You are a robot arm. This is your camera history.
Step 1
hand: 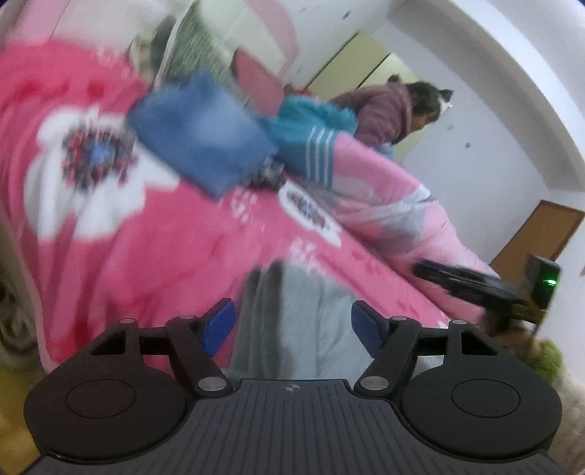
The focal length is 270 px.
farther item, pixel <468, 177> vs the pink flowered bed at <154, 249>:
pixel <468, 177>
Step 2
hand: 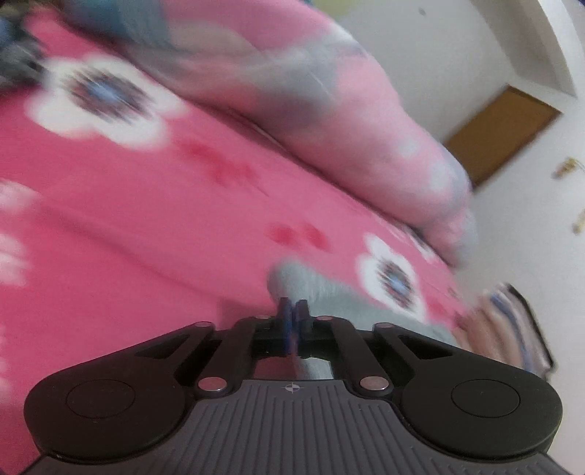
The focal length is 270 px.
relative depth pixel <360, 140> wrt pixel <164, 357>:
0.410 m
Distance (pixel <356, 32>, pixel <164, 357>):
2.492 m
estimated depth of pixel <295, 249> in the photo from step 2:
0.370 m
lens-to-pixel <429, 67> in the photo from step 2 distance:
1.903 m
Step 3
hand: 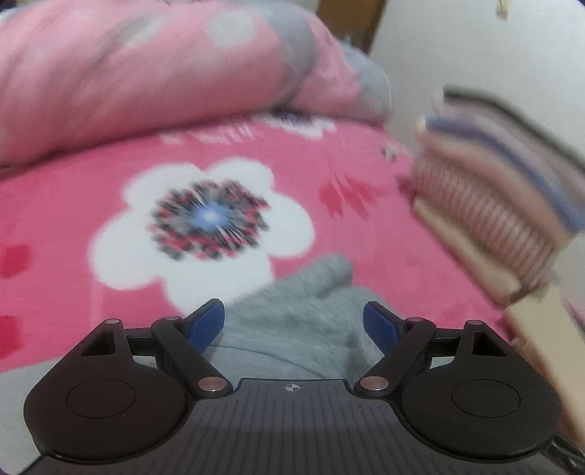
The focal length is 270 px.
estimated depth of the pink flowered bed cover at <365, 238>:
0.332 m
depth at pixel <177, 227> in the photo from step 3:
0.261 m
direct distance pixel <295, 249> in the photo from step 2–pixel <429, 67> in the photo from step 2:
2.541 m
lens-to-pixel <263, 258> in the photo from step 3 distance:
0.264 m
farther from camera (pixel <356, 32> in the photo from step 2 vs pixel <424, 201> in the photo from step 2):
pixel <356, 32> in the photo from step 2
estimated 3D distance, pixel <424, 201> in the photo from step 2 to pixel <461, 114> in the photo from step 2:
2.373 m
